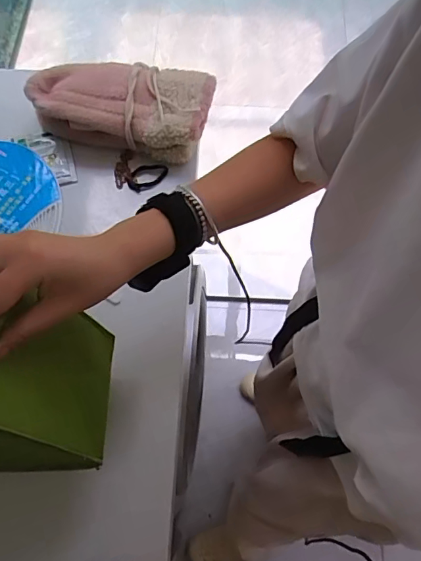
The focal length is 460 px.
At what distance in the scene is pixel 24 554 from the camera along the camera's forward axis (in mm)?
460

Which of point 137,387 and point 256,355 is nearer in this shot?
point 137,387

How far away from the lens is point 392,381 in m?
0.34

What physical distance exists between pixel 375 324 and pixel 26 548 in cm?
40.2

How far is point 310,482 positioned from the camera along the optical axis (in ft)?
2.10

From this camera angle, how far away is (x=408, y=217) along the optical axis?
312 millimetres

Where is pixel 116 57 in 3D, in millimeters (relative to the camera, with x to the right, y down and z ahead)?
(-382, -909, 1867)

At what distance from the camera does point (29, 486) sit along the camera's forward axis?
0.49 metres

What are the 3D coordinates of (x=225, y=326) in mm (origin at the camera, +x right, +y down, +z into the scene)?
(48, 148, 1489)

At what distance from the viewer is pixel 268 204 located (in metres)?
0.43

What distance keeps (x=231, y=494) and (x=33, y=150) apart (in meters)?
1.03

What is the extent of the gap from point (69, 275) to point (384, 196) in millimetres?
229

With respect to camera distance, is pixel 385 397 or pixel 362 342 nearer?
pixel 385 397

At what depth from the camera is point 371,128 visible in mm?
328

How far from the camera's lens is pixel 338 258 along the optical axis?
0.42 meters

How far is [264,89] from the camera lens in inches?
71.71

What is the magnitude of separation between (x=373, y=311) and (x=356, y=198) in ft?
0.29

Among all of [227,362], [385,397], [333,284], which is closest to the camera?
[385,397]

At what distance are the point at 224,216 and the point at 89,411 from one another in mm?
216

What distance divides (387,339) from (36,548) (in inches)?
15.62

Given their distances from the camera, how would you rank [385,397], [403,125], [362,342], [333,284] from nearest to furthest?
[403,125] < [385,397] < [362,342] < [333,284]

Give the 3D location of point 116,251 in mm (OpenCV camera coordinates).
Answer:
(-70, -22, 343)

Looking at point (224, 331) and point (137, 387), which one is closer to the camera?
point (137, 387)
